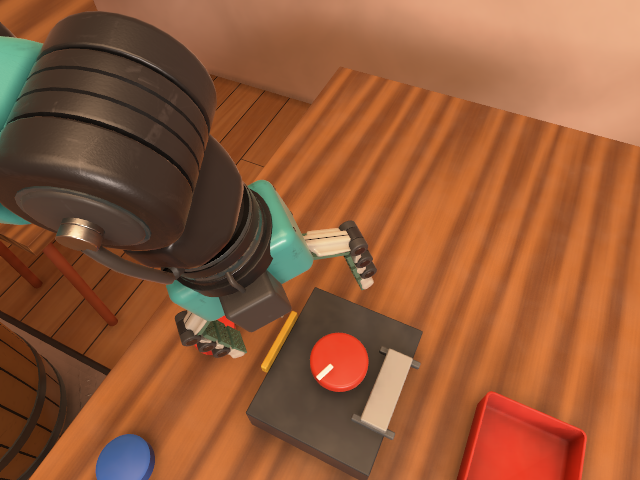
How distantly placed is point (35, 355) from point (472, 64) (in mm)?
1561

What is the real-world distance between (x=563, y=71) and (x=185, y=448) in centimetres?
153.7

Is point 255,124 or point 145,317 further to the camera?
point 255,124

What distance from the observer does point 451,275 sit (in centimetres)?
67.2

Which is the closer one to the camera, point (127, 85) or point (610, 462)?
point (127, 85)

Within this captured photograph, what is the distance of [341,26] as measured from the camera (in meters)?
1.698

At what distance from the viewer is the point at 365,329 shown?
0.571m

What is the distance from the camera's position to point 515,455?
0.528 m

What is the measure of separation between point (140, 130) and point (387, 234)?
0.582 m

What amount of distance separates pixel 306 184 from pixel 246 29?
1.392 m

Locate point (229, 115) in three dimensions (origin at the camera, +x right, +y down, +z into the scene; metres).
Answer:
(-0.398, -0.548, 2.018)

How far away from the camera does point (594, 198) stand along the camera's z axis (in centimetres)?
75.3

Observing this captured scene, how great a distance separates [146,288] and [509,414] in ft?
4.124

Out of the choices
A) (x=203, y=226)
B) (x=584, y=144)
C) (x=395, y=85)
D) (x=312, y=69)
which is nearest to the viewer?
(x=203, y=226)

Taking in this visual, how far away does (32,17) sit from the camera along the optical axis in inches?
32.86

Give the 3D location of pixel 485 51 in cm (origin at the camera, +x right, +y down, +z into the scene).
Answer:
(55.3, -63.0, 153.2)

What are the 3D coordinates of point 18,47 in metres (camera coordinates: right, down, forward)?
(-0.120, -0.077, 0.183)

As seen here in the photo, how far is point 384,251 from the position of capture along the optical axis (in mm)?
699

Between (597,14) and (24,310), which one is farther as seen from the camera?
(24,310)

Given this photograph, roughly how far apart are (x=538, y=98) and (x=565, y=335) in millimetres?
1213

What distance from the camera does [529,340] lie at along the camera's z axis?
612 millimetres

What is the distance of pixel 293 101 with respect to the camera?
206.8 cm

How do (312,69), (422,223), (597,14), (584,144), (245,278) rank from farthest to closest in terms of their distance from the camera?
(312,69)
(597,14)
(584,144)
(422,223)
(245,278)
